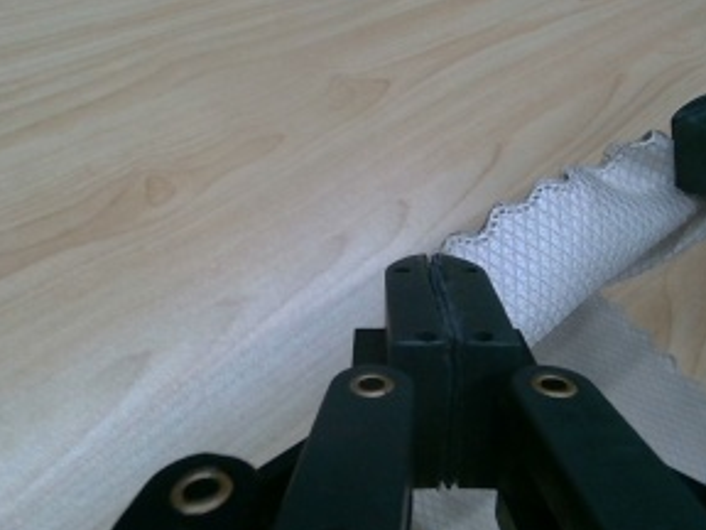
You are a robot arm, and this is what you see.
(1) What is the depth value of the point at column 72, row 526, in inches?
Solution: Around 5.8 inches.
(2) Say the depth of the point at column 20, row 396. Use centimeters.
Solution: It's roughly 16.3 centimeters from the lens.
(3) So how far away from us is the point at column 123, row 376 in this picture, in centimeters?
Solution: Roughly 17.0 centimeters from the viewpoint.
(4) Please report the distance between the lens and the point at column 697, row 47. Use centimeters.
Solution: It's about 33.4 centimeters away.
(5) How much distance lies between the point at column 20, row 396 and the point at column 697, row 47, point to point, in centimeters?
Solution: My estimate is 40.8 centimeters.
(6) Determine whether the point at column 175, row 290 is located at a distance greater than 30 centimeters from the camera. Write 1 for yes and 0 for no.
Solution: 0
